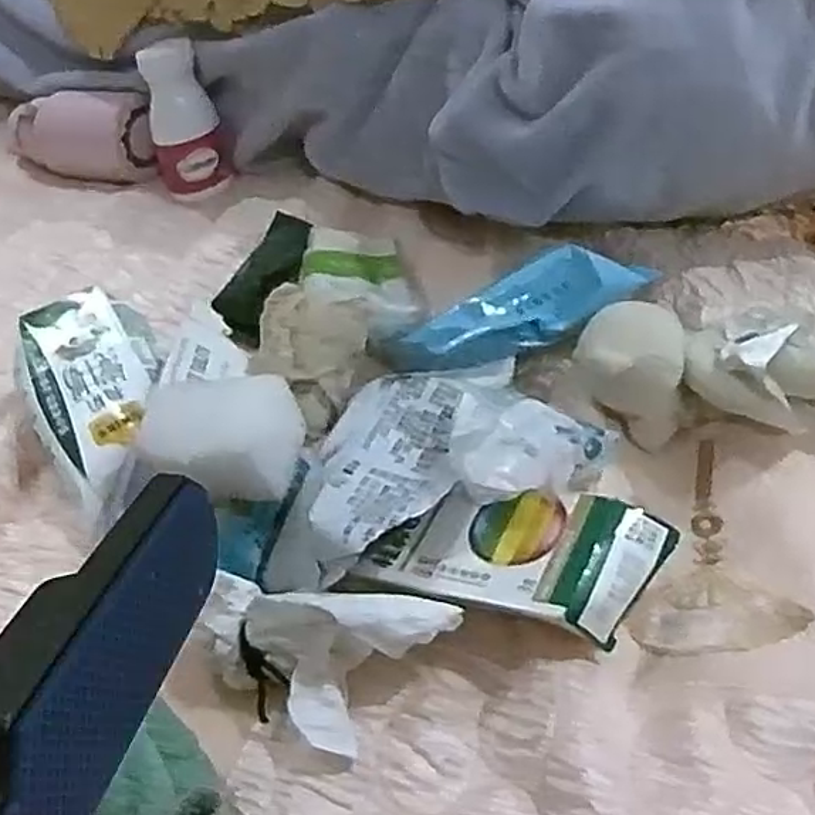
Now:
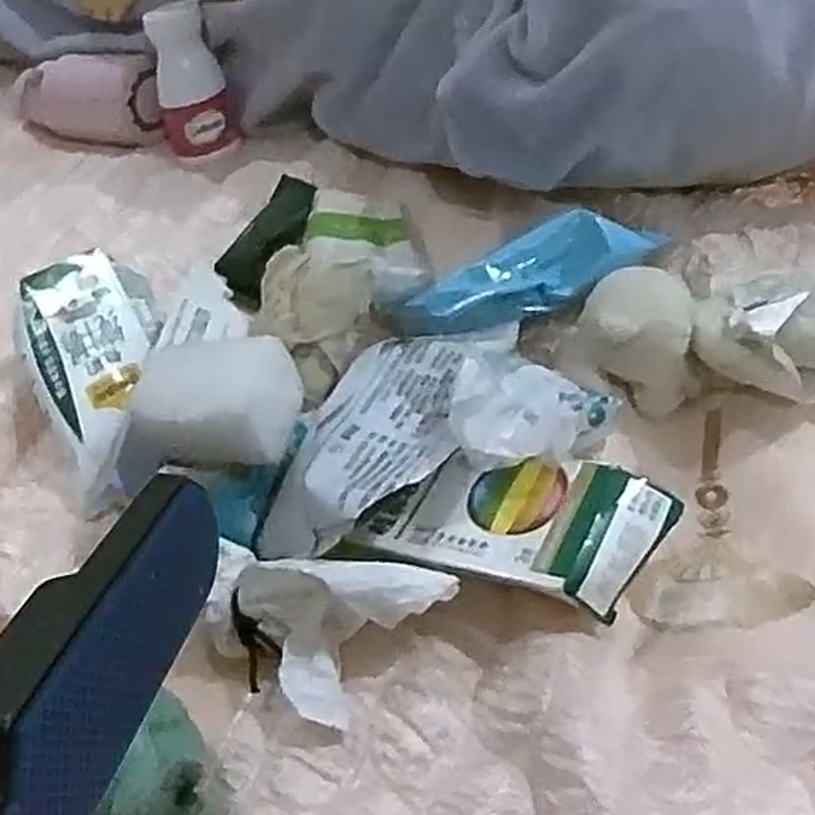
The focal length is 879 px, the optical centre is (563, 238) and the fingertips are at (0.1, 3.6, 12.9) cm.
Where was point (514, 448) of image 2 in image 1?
[514, 481]
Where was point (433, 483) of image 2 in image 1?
[435, 516]
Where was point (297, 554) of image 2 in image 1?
[303, 587]
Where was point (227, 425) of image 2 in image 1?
[230, 461]
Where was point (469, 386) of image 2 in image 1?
[467, 421]
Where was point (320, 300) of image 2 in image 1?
[319, 337]
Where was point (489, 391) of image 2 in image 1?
[487, 426]
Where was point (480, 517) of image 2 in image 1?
[482, 549]
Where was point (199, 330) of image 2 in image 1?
[200, 367]
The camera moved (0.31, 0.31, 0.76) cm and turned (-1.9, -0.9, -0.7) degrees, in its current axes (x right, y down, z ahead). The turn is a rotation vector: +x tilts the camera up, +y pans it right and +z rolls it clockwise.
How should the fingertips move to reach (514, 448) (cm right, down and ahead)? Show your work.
Same point in image 1: (514, 481)
Lens distortion: small
Corrected for the turn = (514, 481) rotated by (1.9, 0.9, 0.7) degrees = (525, 449)
Disparity in x = 525 − 514 = 11 px
Pixels from centre = 525 − 563 = -38 px
Depth = (focal length × move right − pixels from centre × move ahead) ÷ disparity = (879 × 0.31 − (-38) × 0.76) ÷ 11 = (272.49 − (-28.88)) ÷ 11 = 301.37 ÷ 11 = 27.4 cm
Right of the camera ≈ -1.5 cm
Down from the camera ≈ 6.7 cm
From the fingertips = (right, down, depth) − fingertips = (-1.5, 6.7, 27.4) − (0.1, 3.6, 12.9) = (-1.6, 3.1, 14.5) cm
Between the fingers? no
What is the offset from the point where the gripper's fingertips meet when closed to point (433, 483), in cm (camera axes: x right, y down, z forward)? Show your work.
Same point in image 1: (435, 516)
Lens distortion: too large to triangulate
Depth ≈ 29.1 cm
Right of the camera ≈ -4.4 cm
Down from the camera ≈ 8.4 cm
From the fingertips = (right, down, depth) − fingertips = (-4.4, 8.4, 29.1) − (0.1, 3.6, 12.9) = (-4.5, 4.8, 16.2) cm
Between the fingers? no
